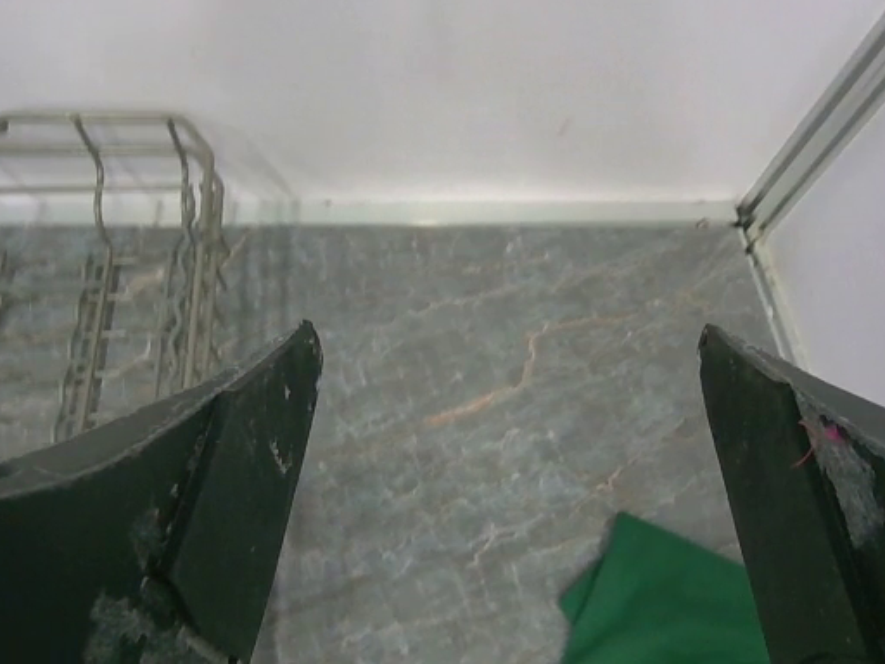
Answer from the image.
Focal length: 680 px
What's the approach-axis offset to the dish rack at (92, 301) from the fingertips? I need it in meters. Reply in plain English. About 0.203 m, forward only.
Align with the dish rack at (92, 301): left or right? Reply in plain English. Left, I think.
